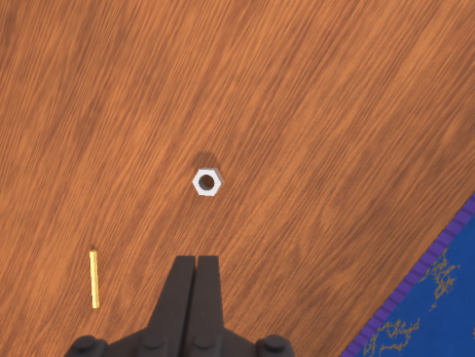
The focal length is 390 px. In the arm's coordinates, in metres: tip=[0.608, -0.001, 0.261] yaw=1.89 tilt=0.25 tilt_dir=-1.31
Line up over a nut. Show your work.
Nut: at (202, 187)
Spot straight below the gripper: (276, 165)
Error right in the image ≈ -0.072 m
Error up in the image ≈ -0.023 m
Image right, in the arm's axes = (cos(yaw), sin(yaw)) = (cos(1.89), sin(1.89)) = (-0.314, 0.949)
Image up, in the arm's axes = (-sin(yaw), cos(yaw)) = (-0.949, -0.314)
Move = error right * image right + error up * image up = -0.072 * (-0.314, 0.949) + (-0.023) * (-0.949, -0.314) = (0.044, -0.061) m
Target = tip + move = (0.608, -0.001) + (0.044, -0.061) = (0.652, -0.062) m
Length of the move = sqrt(0.044^2 + (-0.061)^2) = 0.075 m
Lined up before the move (within 0.02 m)? 0.075 >= 0.02, so no
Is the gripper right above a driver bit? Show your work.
Driver bit: at (94, 279)
Spot straight below the gripper: (276, 165)
Error right in the image ≈ -0.206 m
Error up in the image ≈ -0.138 m
Image right, in the arm's axes = (cos(yaw), sin(yaw)) = (cos(1.89), sin(1.89)) = (-0.314, 0.949)
Image up, in the arm's axes = (-sin(yaw), cos(yaw)) = (-0.949, -0.314)
Move = error right * image right + error up * image up = -0.206 * (-0.314, 0.949) + (-0.138) * (-0.949, -0.314) = (0.196, -0.152) m
Target = tip + move = (0.608, -0.001) + (0.196, -0.152) = (0.804, -0.153) m
Length of the move = sqrt(0.196^2 + (-0.152)^2) = 0.248 m
Lined up (within 0.02 m)? 0.248 >= 0.02, so no
